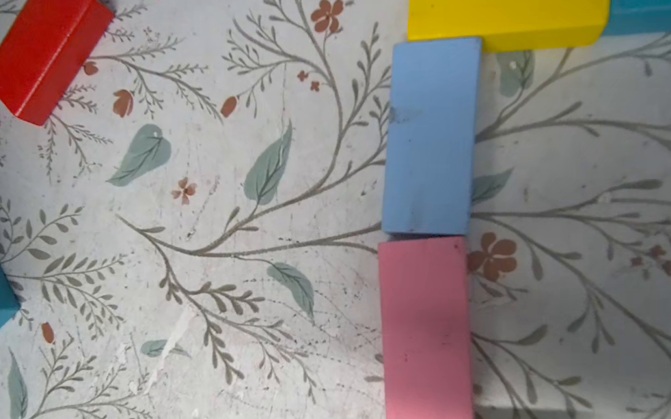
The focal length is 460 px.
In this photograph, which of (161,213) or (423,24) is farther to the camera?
(161,213)

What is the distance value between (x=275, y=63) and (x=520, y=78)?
93 millimetres

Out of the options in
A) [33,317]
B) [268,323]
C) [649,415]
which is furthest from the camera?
[33,317]

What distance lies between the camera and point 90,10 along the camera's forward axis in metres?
0.205

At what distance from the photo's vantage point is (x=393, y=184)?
6.29 inches

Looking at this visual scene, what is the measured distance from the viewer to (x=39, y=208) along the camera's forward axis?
214 millimetres

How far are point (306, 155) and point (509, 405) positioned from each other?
0.373ft

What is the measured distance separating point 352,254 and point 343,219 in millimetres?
13

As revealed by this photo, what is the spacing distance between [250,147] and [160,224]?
51mm

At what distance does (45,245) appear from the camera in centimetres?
21.1

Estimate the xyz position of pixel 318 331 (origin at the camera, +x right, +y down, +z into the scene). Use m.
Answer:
(-0.007, 0.045, 0.174)

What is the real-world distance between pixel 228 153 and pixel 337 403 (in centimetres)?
10.4

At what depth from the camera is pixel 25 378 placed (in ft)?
0.671

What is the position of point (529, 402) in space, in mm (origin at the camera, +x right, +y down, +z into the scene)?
(66, 62, 152)

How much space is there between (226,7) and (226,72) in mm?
26

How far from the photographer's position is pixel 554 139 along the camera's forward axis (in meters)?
0.163

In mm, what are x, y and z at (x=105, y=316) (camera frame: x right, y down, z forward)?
(-103, 45, 198)

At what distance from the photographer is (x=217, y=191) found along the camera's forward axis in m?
0.192

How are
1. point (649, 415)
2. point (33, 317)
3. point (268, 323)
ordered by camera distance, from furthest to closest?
point (33, 317)
point (268, 323)
point (649, 415)

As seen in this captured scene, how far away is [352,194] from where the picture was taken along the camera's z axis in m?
0.178

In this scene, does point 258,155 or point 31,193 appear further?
point 31,193

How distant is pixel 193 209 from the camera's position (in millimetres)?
194

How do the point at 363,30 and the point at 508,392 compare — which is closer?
the point at 508,392
